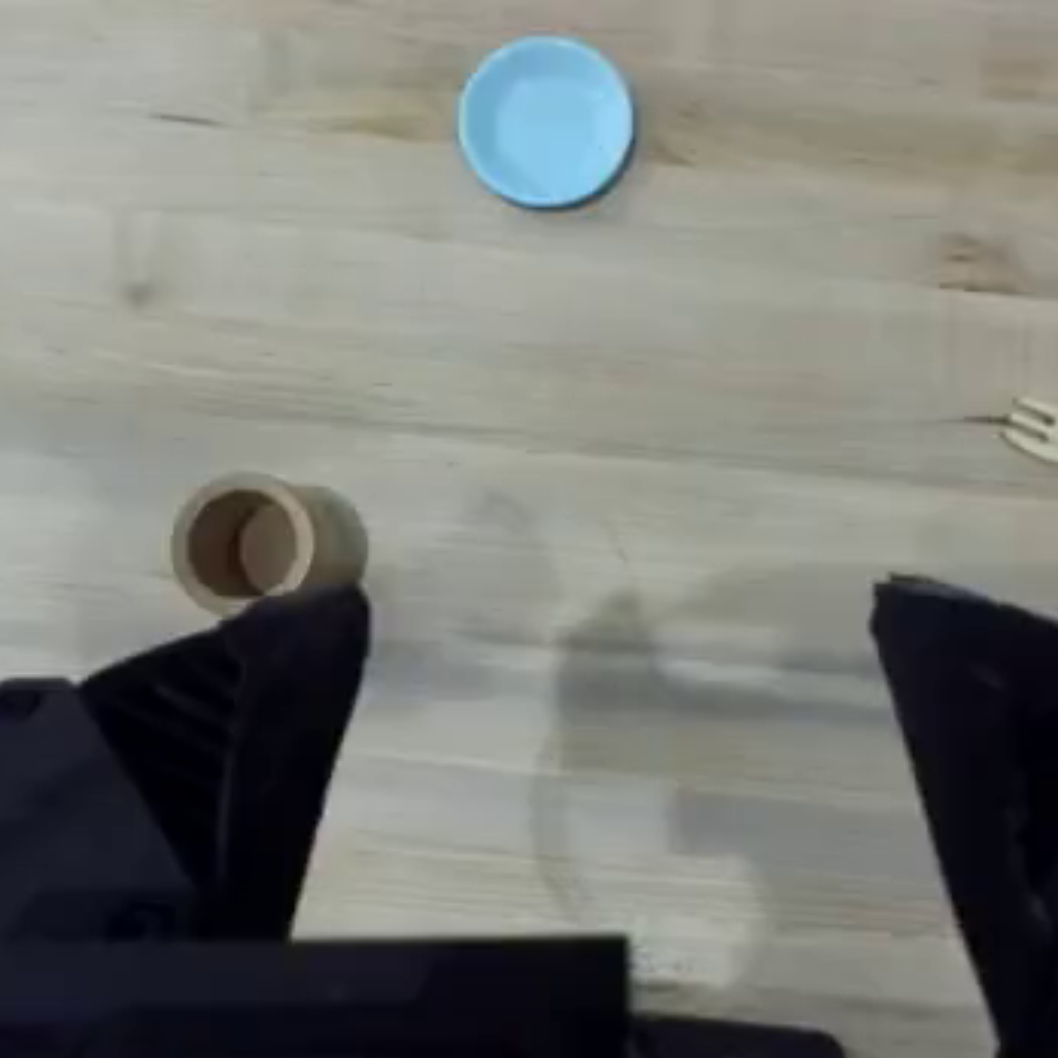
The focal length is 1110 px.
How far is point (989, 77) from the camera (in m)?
0.514
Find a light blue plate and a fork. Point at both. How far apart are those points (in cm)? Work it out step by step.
Light blue plate: pixel (548, 101), depth ≈ 50.9 cm
Fork: pixel (1047, 430), depth ≈ 49.9 cm
Difference across the image ≈ 27.0 cm
Depth difference = 50.9 − 49.9 = 1.0 cm
Straight-line distance = √(difference across the image² + depth difference²) = √(27.0² + 1.0²) = 27.0 cm
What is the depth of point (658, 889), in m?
0.490
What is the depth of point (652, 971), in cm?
48.8
